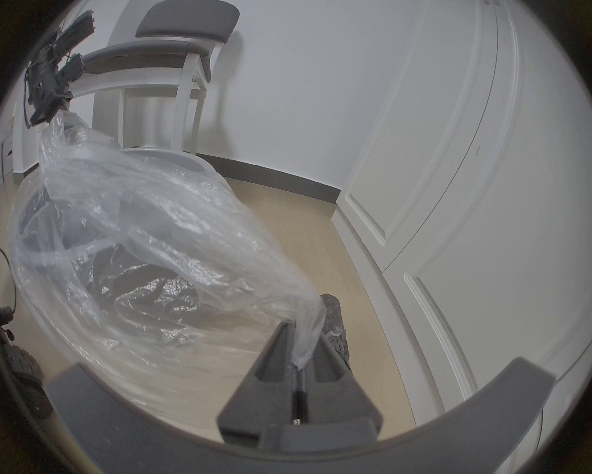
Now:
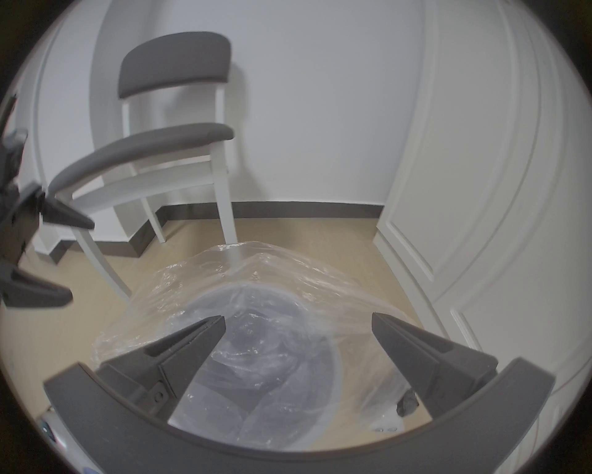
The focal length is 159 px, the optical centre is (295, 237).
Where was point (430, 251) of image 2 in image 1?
[383, 214]
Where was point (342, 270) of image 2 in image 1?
[289, 231]
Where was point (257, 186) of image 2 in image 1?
[228, 143]
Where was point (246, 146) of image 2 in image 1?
[227, 103]
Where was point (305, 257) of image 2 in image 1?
[254, 212]
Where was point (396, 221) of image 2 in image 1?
[354, 192]
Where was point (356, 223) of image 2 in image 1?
[319, 204]
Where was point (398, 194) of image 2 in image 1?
[360, 167]
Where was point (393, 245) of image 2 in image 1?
[348, 217]
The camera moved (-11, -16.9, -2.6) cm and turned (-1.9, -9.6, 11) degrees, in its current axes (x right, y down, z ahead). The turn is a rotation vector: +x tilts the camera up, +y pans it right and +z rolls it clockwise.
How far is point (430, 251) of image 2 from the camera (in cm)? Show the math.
Same point in image 1: (383, 214)
Lens distortion: too large to triangulate
Depth by eye ≈ 38.8 cm
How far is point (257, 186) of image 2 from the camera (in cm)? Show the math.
Same point in image 1: (228, 143)
Lens distortion: too large to triangulate
Depth by eye ≈ 71.4 cm
